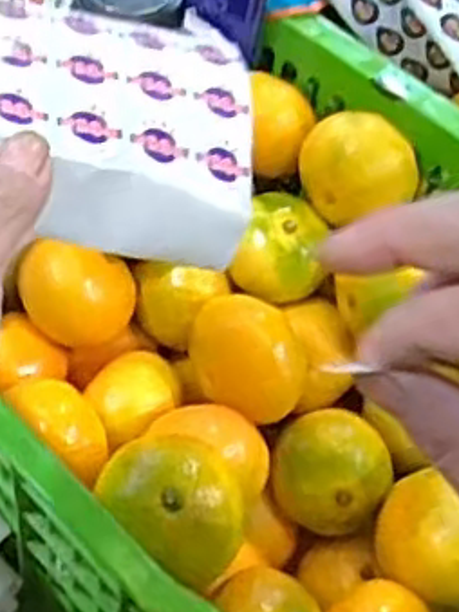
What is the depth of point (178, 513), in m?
0.44
